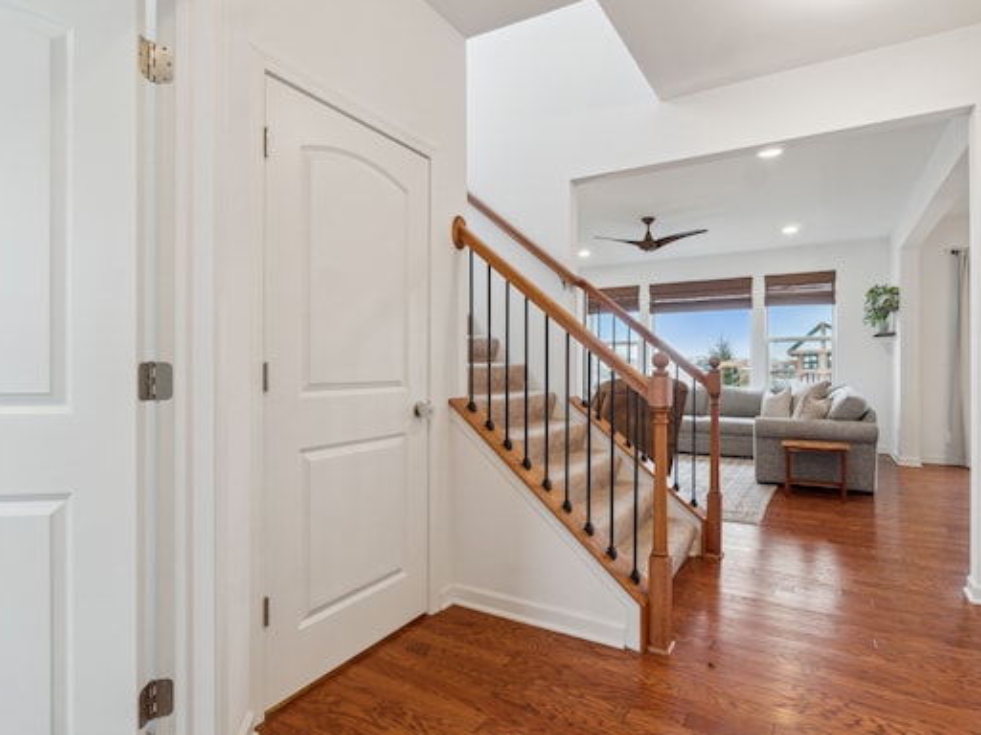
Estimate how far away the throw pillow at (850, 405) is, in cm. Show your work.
Endpoints: (828, 406), (868, 406)
Actual size: about 33.5 cm
Apparent size = 868 - 828 = 40 px
Focal length: about 530 px
Distance = focal length * actual size / apparent size = 530 * 33.5 / 40 = 443.9 cm
